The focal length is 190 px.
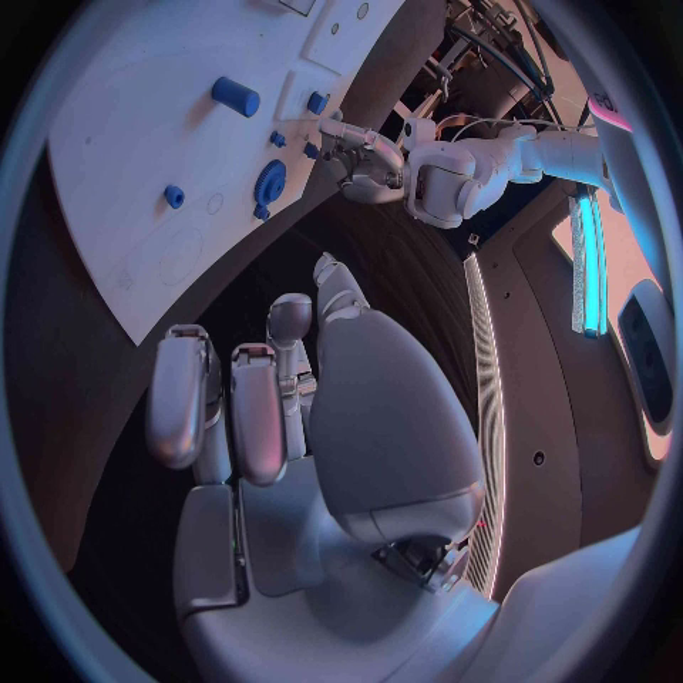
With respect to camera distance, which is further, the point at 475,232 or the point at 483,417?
the point at 475,232

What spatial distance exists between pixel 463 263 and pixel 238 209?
327.3 centimetres

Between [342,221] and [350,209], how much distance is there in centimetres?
18.2

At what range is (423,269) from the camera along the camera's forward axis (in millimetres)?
1478

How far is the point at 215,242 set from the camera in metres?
0.22

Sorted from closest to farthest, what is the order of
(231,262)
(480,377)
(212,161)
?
(212,161)
(231,262)
(480,377)

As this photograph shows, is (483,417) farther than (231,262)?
Yes

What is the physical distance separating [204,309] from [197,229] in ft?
0.51

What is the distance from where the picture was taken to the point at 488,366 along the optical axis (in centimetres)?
140.5

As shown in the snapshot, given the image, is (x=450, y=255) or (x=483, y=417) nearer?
(x=483, y=417)

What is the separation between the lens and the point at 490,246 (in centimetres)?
226.8

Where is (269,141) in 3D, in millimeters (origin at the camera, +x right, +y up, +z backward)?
(-82, 198, -179)

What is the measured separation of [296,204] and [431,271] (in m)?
1.54

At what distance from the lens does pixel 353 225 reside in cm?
111.0

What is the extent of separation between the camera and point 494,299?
1.76 m

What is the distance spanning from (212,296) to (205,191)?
19.5cm

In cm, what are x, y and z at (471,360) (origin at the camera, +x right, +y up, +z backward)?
(122.0, -13.8, -146.6)

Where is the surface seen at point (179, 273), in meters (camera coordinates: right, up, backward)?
(-0.186, 0.065, -0.179)

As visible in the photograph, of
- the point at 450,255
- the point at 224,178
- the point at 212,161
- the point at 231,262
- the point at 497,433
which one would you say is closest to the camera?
the point at 212,161

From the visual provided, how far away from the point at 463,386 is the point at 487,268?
182.3 centimetres

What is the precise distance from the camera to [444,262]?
1.94 meters

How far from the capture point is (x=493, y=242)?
88.83 inches

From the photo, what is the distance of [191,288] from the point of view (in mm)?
226
